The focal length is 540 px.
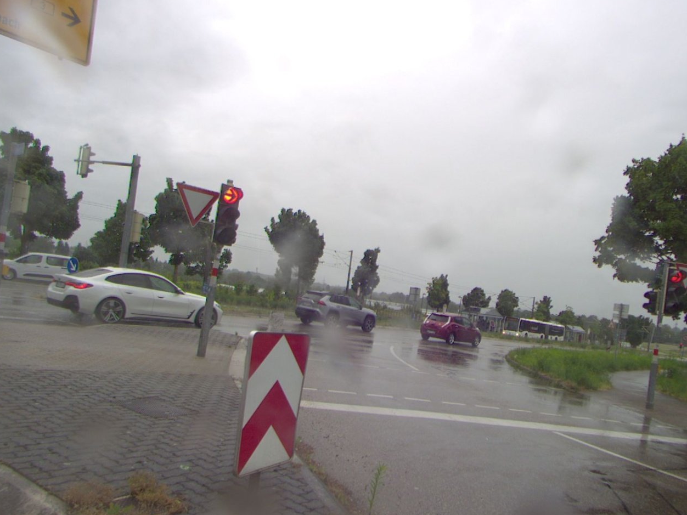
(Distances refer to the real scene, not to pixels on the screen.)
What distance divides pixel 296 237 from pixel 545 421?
42.9 m

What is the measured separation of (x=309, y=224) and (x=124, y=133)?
137 ft

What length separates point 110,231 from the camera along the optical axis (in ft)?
190

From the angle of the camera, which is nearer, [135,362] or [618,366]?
[135,362]

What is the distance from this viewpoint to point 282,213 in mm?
52756

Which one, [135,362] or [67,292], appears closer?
[135,362]

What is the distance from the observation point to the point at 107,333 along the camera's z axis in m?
12.4

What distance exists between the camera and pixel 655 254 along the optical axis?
19.1m

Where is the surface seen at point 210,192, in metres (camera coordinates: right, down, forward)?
(-2.52, -1.18, 10.74)

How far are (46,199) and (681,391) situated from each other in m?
38.7

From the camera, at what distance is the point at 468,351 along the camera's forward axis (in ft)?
80.7

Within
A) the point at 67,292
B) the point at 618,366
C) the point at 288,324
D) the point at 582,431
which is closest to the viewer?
the point at 582,431

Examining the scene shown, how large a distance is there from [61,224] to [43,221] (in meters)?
1.27

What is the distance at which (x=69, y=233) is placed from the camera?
40.6m

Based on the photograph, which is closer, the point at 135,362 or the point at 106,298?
the point at 135,362

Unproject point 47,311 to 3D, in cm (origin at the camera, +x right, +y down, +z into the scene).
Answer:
(-704, 128, 1341)

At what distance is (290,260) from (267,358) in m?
42.3

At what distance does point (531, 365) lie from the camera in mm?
18539

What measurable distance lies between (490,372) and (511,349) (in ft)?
32.2

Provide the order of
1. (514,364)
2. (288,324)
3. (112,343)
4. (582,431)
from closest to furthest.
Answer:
1. (582,431)
2. (112,343)
3. (514,364)
4. (288,324)

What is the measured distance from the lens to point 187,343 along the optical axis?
1245cm

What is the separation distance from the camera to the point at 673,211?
16564 millimetres

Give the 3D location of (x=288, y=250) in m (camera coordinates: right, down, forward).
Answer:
(-5.07, -0.53, 51.15)
